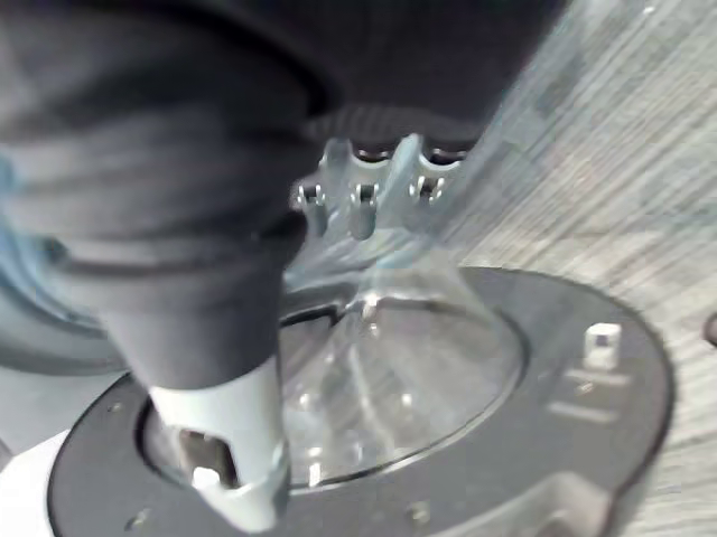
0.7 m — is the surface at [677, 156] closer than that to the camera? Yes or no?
Yes
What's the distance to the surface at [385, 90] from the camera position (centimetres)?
The surface at [385, 90] sits about 6.3 cm away.
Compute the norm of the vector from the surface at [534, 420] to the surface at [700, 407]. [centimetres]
Around 56.2 cm, point to point.
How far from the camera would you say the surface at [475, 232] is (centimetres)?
60.0 cm or so.
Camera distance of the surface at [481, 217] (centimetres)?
Estimated at 58.5 cm.
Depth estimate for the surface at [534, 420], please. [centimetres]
About 13.5 cm.
